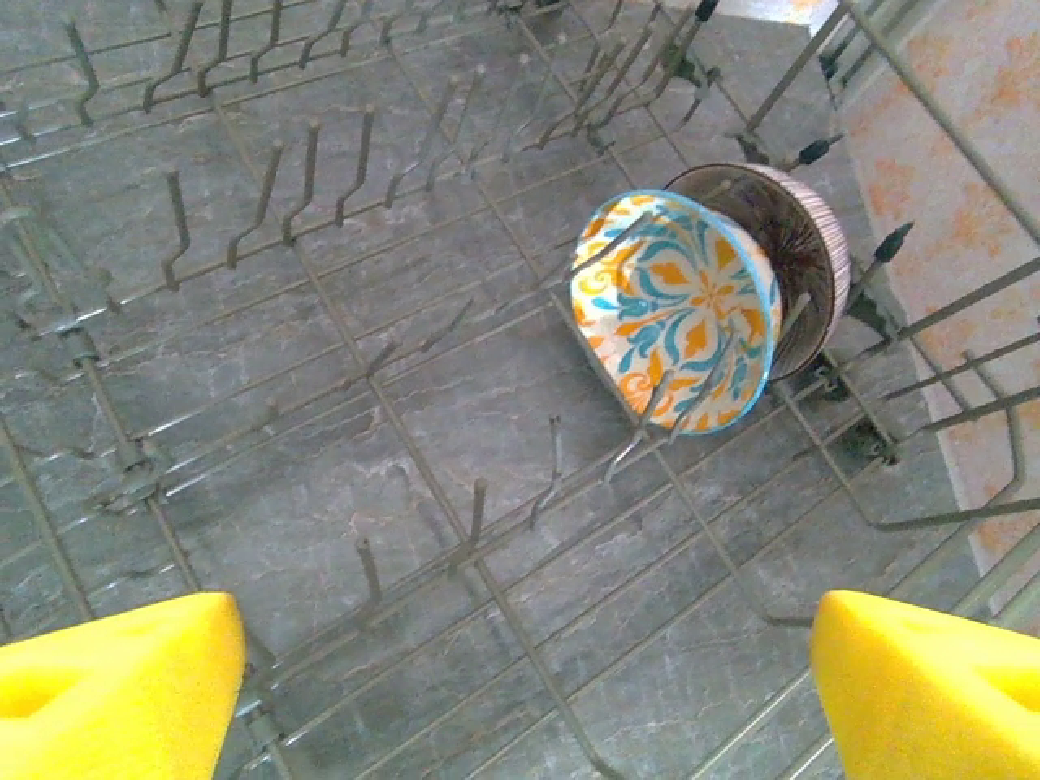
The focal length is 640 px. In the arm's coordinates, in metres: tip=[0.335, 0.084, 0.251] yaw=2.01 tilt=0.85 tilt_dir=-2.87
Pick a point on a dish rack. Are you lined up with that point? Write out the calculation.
Dish rack: pixel (327, 325)
Spot straight below the gripper: (439, 632)
Error right in the image ≈ -0.069 m
Error up in the image ≈ 0.159 m
Image right, in the arm's axes = (cos(yaw), sin(yaw)) = (cos(2.01), sin(2.01)) = (-0.425, 0.905)
Image up, in the arm's axes = (-sin(yaw), cos(yaw)) = (-0.905, -0.425)
Move = error right · image right + error up · image up = -0.069 · (-0.425, 0.905) + 0.159 · (-0.905, -0.425) = (-0.115, -0.130) m
Goal = tip + move = (0.335, 0.084) + (-0.115, -0.130) = (0.220, -0.046) m
Distance to move = √((-0.115)² + (-0.130)²) = 0.174 m
Lined up (within 0.02 m)? 0.174 ≥ 0.02, so no
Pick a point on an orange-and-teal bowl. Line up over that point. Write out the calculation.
Orange-and-teal bowl: pixel (675, 311)
Spot straight below the gripper: (439, 632)
Error right in the image ≈ 0.120 m
Error up in the image ≈ 0.166 m
Image right, in the arm's axes = (cos(yaw), sin(yaw)) = (cos(2.01), sin(2.01)) = (-0.425, 0.905)
Image up, in the arm's axes = (-sin(yaw), cos(yaw)) = (-0.905, -0.425)
Move = error right · image right + error up · image up = 0.120 · (-0.425, 0.905) + 0.166 · (-0.905, -0.425) = (-0.201, 0.038) m
Goal = tip + move = (0.335, 0.084) + (-0.201, 0.038) = (0.134, 0.122) m
Distance to move = √((-0.201)² + 0.038²) = 0.205 m
Lined up to begin with (within 0.02 m)? 0.205 ≥ 0.02, so no
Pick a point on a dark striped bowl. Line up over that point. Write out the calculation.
Dark striped bowl: pixel (805, 244)
Spot straight below the gripper: (439, 632)
Error right in the image ≈ 0.148 m
Error up in the image ≈ 0.159 m
Image right, in the arm's axes = (cos(yaw), sin(yaw)) = (cos(2.01), sin(2.01)) = (-0.425, 0.905)
Image up, in the arm's axes = (-sin(yaw), cos(yaw)) = (-0.905, -0.425)
Move = error right · image right + error up · image up = 0.148 · (-0.425, 0.905) + 0.159 · (-0.905, -0.425) = (-0.207, 0.066) m
Goal = tip + move = (0.335, 0.084) + (-0.207, 0.066) = (0.128, 0.150) m
Distance to move = √((-0.207)² + 0.066²) = 0.217 m
Lined up to begin with (within 0.02 m)? 0.217 ≥ 0.02, so no
